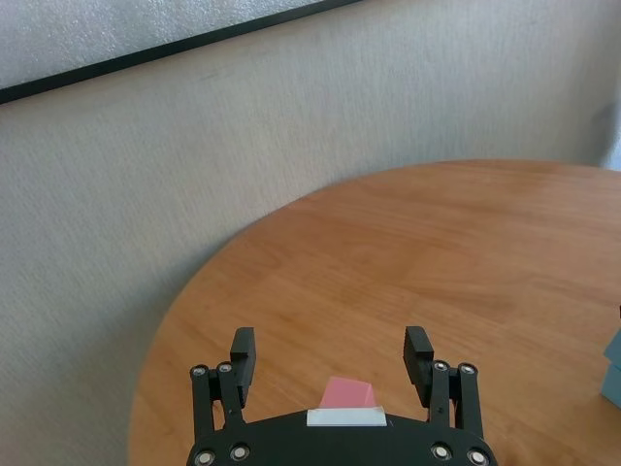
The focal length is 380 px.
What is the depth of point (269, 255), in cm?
47.7
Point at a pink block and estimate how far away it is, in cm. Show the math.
Location: (347, 393)
Edge pixels: (324, 392), (373, 392)
Apparent size = 373 − 324 = 49 px
True size ≈ 3.3 cm
Distance from the camera = focal length × true size / apparent size = 380 × 3.3 / 49 = 25.6 cm
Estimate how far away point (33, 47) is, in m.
0.35
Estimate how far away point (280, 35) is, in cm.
48.4
